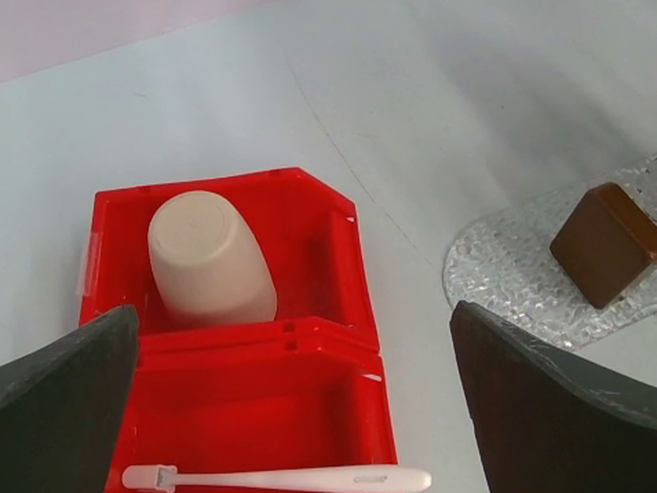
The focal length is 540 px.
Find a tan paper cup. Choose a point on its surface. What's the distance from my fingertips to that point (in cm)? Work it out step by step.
Where the fingertips would meet: pixel (296, 323), depth ≈ 14.9 cm
Tan paper cup: pixel (210, 259), depth ≈ 32.6 cm
Ahead = object depth - fingertip depth = 32.6 - 14.9 = 17.7 cm
Right of the fingertips ≈ -5.5 cm
Down from the fingertips ≈ -1.7 cm
Total distance = √(ahead² + right² + down²) = √(17.7² + (-5.5)² + (-1.7)²) = 18.6 cm
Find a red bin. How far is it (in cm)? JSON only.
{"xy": [334, 200], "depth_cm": 39.8}
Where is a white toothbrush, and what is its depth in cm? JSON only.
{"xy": [272, 479], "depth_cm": 29.7}
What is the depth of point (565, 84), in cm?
49.7
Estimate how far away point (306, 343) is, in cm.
30.7
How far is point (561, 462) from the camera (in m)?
0.089
